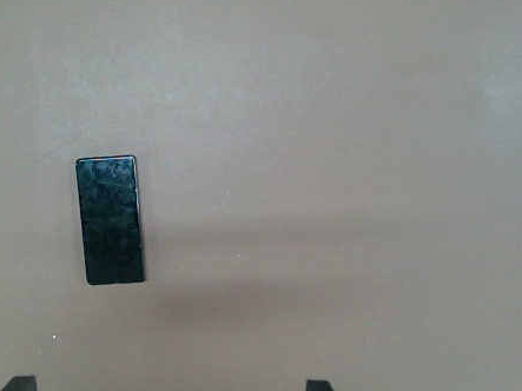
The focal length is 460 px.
Determine the physical width of the phone seen at (106, 180).
1. 7.1 cm
2. 10.0 cm
3. 5.1 cm
4. 3.6 cm
Answer: 1. 7.1 cm
Please estimate the real-world length of the phone seen at (106, 180), taking its longest visible dimension.
1. 15.6 cm
2. 27.1 cm
Answer: 1. 15.6 cm
depth of the phone seen at (106, 180)
1. 33.2 cm
2. 55.7 cm
Answer: 2. 55.7 cm
